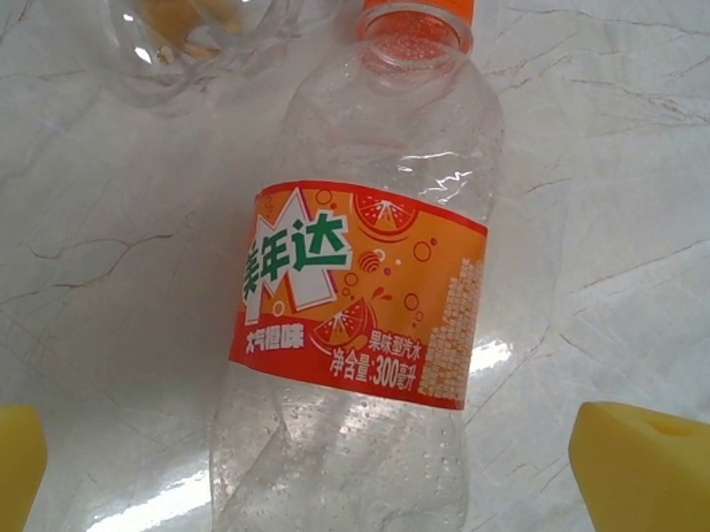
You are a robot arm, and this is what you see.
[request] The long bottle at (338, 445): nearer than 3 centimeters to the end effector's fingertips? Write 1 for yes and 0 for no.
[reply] 1
